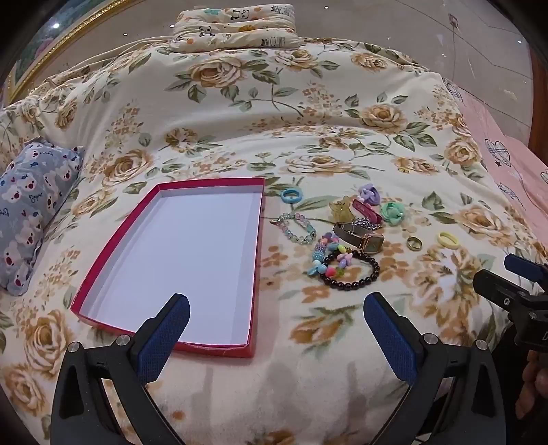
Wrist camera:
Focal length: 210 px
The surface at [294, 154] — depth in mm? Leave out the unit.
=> 514
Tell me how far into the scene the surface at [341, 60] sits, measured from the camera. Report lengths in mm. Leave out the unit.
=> 558
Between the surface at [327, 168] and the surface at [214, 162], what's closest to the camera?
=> surface at [327, 168]
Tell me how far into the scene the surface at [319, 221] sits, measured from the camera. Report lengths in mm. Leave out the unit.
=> 314
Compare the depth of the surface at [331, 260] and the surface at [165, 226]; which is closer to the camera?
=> surface at [331, 260]
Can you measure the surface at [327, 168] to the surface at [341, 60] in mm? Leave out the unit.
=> 525
